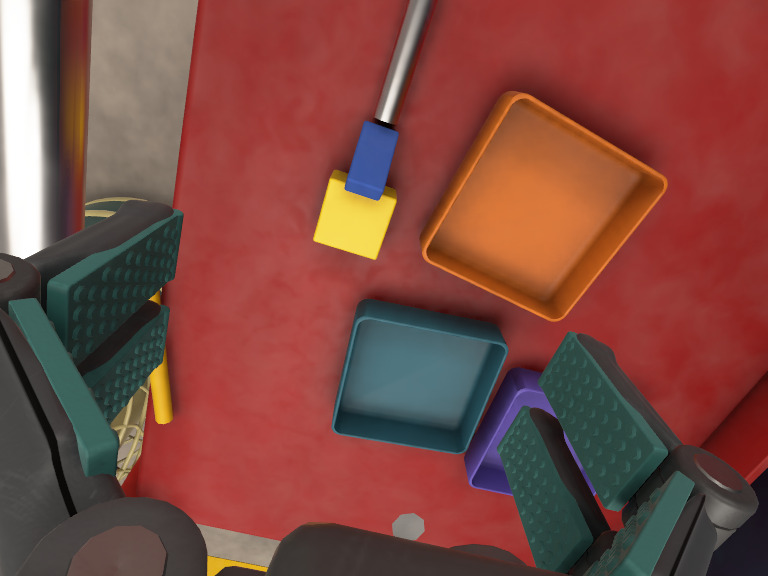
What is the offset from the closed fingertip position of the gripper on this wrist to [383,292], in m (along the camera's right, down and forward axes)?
(0.006, -0.013, 0.248)

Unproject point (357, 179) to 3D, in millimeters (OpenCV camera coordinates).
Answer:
(-18, -72, 295)

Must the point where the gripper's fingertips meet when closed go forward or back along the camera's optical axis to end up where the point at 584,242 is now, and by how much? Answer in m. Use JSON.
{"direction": "forward", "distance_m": 0.224}

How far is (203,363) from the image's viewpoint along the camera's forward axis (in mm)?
416

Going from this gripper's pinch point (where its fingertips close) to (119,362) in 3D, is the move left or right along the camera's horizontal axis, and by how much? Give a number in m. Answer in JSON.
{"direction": "left", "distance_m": 0.056}

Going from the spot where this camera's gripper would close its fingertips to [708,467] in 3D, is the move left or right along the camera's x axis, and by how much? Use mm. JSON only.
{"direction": "right", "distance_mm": 72}

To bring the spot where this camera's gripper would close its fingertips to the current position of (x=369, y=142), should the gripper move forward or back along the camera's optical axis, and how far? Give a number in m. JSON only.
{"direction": "forward", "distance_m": 0.170}

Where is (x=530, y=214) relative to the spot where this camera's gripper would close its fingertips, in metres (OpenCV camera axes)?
(0.122, -0.075, 0.214)

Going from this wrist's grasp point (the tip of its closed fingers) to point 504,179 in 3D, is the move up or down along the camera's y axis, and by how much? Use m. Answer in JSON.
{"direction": "up", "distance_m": 0.099}

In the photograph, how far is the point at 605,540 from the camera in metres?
0.105

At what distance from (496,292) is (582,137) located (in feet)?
0.417

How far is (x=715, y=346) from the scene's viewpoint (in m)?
0.408

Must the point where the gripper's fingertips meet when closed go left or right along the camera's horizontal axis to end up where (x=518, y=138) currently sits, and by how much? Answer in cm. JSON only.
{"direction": "right", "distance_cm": 10.4}

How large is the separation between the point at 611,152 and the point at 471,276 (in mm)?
131

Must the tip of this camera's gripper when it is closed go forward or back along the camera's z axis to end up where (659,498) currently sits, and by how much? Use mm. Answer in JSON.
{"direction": "back", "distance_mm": 56}

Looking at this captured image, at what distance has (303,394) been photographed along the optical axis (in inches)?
17.03

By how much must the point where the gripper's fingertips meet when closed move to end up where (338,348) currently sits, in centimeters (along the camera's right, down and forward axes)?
(-3.5, 3.8, 27.4)

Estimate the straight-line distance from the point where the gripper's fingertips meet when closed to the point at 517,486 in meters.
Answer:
0.064

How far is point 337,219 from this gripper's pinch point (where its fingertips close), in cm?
20.1

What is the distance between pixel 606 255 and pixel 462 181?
0.127 m
